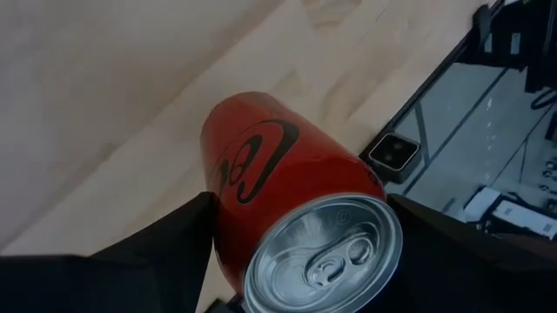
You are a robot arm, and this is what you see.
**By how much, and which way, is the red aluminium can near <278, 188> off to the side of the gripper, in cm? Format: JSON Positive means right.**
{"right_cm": -1}

